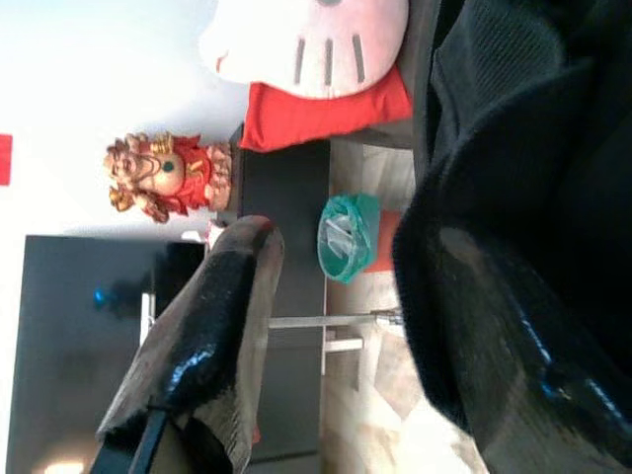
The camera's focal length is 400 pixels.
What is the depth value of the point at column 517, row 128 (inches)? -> 3.2 inches
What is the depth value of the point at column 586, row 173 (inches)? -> 3.6 inches
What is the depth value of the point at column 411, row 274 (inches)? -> 3.7 inches
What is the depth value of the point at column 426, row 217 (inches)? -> 3.5 inches
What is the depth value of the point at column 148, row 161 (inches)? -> 56.5 inches
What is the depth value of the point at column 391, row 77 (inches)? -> 22.6 inches
